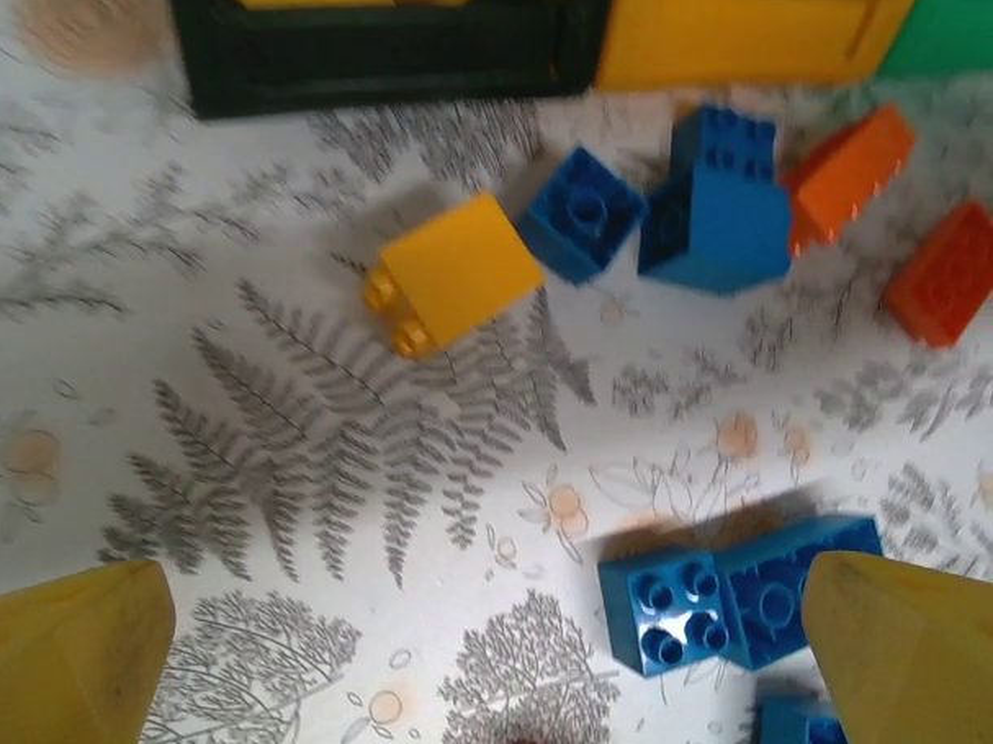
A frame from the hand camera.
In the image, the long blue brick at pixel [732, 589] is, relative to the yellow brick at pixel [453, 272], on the right.
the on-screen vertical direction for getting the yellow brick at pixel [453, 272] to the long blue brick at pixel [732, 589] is down
